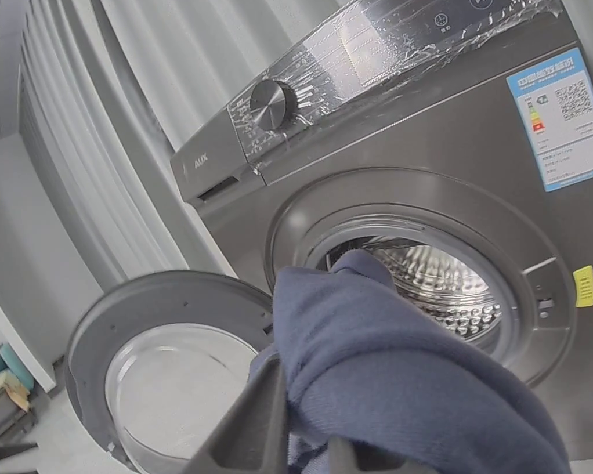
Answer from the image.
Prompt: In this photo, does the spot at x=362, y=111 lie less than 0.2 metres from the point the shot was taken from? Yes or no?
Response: no

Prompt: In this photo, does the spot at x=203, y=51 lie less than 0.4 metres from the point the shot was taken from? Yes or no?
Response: no

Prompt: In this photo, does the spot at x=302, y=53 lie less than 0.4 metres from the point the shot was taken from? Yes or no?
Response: yes

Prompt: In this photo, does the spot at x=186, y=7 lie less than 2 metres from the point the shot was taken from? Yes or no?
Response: yes

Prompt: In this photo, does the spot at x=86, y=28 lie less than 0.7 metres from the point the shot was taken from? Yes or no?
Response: no

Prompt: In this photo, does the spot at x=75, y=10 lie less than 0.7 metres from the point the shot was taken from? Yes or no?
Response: no

